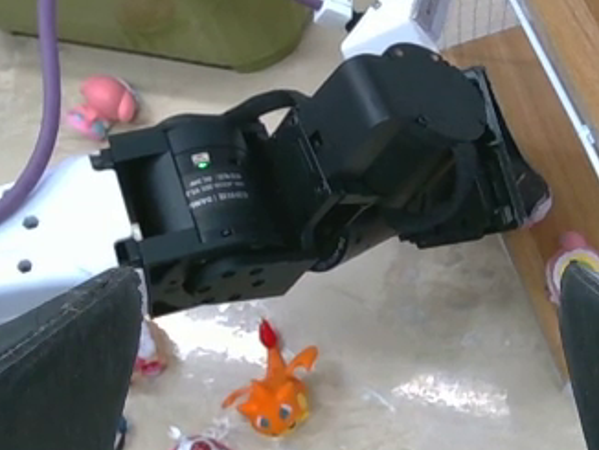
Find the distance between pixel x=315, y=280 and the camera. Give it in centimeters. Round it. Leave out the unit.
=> 56
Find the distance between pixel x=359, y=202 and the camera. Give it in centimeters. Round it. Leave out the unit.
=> 33
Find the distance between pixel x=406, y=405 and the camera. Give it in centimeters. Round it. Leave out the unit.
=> 51
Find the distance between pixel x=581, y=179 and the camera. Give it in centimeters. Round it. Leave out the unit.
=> 53
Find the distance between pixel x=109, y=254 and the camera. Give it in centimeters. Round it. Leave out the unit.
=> 29
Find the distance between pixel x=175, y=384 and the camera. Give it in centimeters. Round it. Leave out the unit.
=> 55
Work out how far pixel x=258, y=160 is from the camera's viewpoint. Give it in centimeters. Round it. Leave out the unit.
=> 34
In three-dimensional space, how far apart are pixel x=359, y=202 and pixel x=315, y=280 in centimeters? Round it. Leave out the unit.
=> 23
